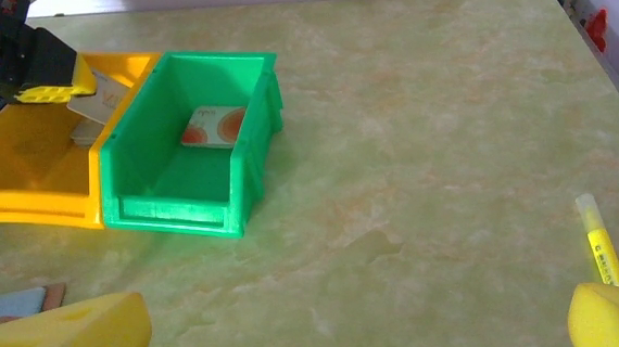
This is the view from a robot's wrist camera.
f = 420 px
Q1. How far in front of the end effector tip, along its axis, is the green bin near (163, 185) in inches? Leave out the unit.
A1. 11.3

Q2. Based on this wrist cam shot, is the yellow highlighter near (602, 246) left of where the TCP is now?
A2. nope

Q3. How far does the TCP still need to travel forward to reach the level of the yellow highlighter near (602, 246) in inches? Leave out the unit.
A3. 7.9

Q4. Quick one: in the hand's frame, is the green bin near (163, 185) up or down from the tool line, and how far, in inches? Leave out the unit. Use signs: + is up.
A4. -5.4

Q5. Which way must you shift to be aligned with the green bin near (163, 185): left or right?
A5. left

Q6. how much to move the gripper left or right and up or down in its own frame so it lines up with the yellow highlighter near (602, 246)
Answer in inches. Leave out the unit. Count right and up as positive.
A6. [7.8, -5.6]

